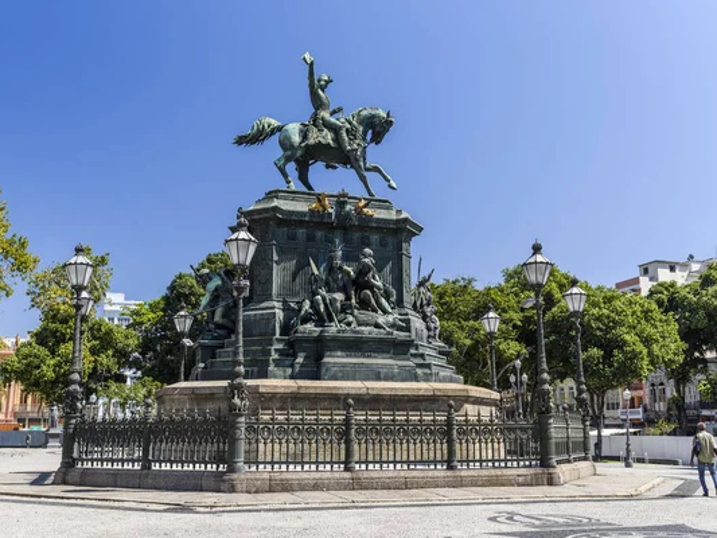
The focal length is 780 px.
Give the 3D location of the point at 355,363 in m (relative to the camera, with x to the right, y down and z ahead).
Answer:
(-0.06, 2.16, 17.66)

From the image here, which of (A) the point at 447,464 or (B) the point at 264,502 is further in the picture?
(A) the point at 447,464

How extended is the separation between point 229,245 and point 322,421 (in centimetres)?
341

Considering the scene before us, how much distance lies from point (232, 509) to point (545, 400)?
665 cm

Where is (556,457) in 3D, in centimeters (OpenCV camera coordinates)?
(376, 360, 1488)

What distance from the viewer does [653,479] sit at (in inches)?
638

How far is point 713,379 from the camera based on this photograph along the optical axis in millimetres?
54247

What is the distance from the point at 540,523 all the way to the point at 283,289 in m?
11.0

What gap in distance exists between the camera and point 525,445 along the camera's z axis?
14.5 metres

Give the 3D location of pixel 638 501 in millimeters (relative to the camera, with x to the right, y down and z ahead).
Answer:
(4503, 3736, 12609)

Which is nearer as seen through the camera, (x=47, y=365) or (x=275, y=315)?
(x=275, y=315)

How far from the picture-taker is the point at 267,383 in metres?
15.9

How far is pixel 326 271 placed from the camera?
1924 centimetres

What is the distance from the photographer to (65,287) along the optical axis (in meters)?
46.4

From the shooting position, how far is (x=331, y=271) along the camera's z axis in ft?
62.8

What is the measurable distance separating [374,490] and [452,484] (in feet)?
4.77

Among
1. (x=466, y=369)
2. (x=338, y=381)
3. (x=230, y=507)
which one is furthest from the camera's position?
(x=466, y=369)

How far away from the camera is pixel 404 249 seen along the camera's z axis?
20.9 metres

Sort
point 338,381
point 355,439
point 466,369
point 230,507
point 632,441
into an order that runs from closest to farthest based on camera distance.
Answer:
point 230,507
point 355,439
point 338,381
point 632,441
point 466,369

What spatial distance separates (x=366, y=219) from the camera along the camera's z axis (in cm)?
2042

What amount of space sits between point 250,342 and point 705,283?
4672 cm

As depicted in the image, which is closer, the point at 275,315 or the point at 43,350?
the point at 275,315

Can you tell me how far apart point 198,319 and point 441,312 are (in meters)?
14.8
